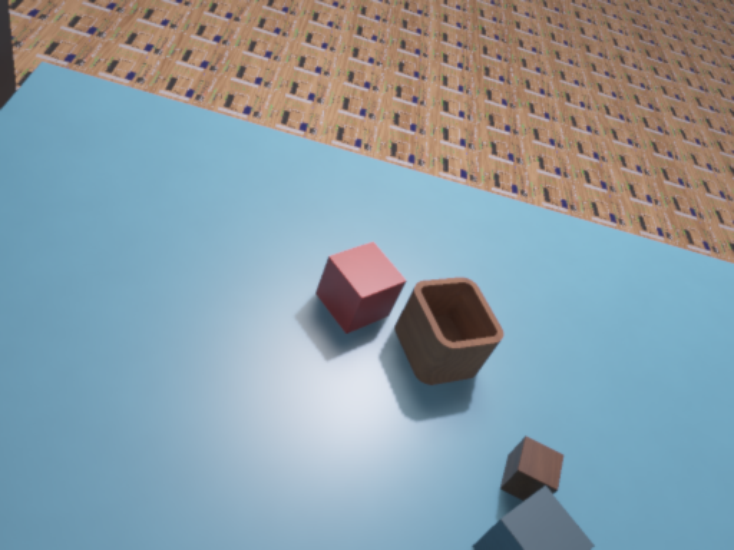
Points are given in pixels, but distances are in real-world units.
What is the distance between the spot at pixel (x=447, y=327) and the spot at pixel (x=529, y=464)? 0.162 m.
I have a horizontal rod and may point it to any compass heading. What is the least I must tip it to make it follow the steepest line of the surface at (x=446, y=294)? 90 deg.
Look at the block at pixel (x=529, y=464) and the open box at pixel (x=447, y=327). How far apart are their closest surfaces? 0.079 m.
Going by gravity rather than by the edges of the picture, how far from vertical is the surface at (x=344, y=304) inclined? 0 deg.
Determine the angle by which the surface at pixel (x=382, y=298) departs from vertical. 1 deg.
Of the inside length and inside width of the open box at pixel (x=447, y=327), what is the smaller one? 0.056 m.
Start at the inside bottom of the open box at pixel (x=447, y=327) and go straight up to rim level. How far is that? 0.051 m.
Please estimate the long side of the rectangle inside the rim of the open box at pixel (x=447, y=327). 0.063 m.
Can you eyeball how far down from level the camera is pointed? 44 deg.
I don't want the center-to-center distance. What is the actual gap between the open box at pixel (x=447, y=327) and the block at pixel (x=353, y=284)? 0.009 m.
